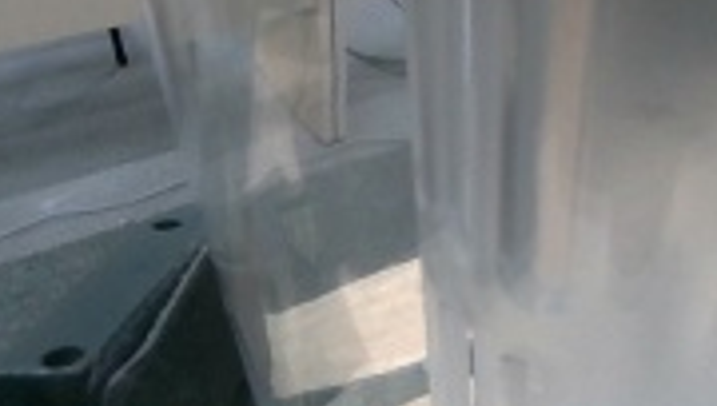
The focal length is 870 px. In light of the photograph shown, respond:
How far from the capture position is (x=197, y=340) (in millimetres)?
85

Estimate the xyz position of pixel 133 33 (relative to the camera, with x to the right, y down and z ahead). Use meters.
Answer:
(-0.531, -0.412, 2.199)

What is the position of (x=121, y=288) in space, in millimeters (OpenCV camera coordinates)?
(-20, 8, 82)

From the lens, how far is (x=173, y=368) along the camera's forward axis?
8.1cm

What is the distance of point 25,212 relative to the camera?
161.0 cm

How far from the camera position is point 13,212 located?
1612 millimetres

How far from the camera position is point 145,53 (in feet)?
6.89

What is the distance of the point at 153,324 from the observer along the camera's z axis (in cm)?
7.9

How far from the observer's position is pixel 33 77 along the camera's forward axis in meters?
2.03

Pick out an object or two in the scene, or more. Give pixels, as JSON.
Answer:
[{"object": "transparent wall", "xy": [655, 161]}]

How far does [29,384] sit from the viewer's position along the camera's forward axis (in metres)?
0.07
